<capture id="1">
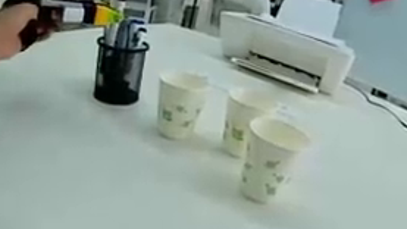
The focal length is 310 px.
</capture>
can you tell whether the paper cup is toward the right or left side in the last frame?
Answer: Right.
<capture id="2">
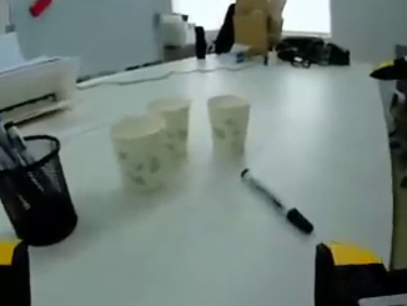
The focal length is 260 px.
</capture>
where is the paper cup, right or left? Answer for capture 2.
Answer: Left.
